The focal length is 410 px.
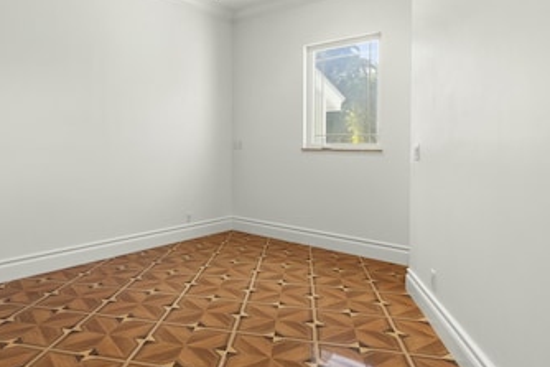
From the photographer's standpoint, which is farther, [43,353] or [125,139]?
[125,139]

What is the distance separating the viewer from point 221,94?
17.7ft

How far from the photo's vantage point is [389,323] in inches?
117

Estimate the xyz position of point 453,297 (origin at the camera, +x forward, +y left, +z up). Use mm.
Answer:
(2647, -989, -635)

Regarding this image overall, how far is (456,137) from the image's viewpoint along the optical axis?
100 inches

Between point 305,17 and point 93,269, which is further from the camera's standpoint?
point 305,17

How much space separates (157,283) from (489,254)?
8.02 ft

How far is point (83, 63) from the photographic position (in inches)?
145

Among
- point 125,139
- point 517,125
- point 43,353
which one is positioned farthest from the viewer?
point 125,139

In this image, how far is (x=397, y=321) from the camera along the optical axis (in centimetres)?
301

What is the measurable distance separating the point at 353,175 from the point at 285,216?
3.38ft

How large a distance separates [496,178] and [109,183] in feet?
11.1

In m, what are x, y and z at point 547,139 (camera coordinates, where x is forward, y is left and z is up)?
(1.63, -0.94, 0.17)

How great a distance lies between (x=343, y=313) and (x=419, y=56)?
6.54 feet

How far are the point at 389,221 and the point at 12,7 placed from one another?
4.10 m

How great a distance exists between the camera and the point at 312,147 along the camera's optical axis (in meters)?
4.98

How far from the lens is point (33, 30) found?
3.23 meters

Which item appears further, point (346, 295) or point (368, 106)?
point (368, 106)

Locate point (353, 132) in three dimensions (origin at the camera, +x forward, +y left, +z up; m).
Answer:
(4.78, -0.82, 0.60)

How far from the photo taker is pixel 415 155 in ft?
11.1

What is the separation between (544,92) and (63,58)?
3.60 metres

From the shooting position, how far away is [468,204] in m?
2.41

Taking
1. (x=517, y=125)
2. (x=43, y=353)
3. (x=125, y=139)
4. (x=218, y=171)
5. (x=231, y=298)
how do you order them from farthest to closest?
(x=218, y=171)
(x=125, y=139)
(x=231, y=298)
(x=43, y=353)
(x=517, y=125)
